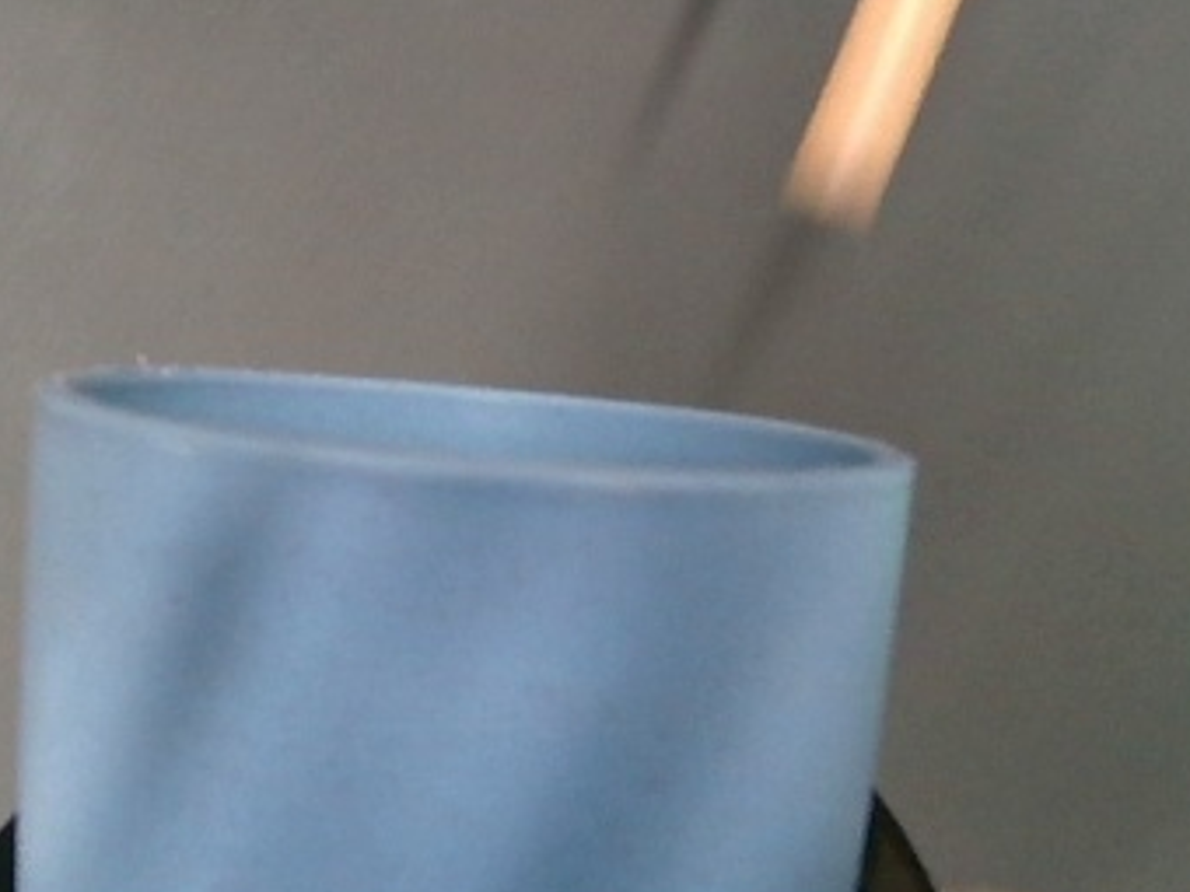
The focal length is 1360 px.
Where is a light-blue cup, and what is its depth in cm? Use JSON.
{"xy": [456, 708], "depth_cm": 9.0}
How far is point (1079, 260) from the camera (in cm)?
50.2
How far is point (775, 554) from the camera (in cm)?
9.8
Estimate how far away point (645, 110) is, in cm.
47.7
